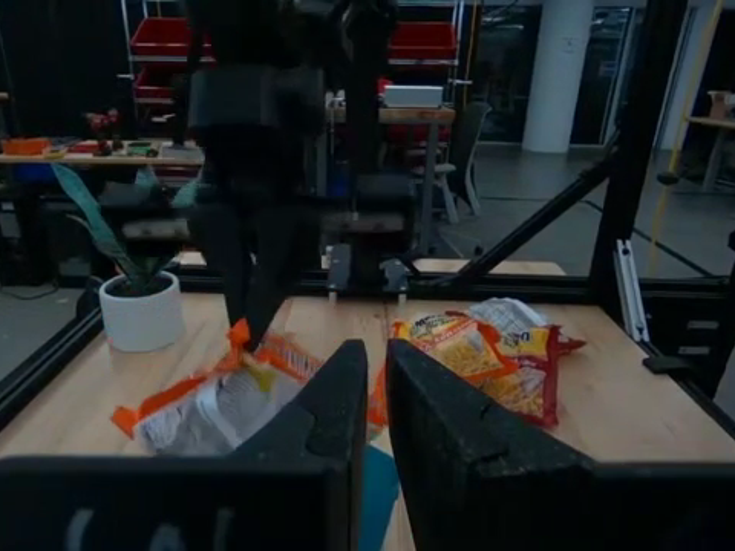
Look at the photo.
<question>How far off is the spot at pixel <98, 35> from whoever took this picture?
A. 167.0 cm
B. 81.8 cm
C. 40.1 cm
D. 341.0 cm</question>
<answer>D</answer>
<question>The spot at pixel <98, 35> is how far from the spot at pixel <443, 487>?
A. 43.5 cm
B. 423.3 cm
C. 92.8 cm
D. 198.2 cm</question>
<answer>B</answer>
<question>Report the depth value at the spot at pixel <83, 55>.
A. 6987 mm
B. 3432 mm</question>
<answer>B</answer>
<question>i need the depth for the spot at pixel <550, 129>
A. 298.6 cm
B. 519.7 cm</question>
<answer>B</answer>
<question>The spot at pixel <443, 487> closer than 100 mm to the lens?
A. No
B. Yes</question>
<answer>B</answer>
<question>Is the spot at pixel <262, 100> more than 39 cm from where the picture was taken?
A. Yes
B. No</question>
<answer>B</answer>
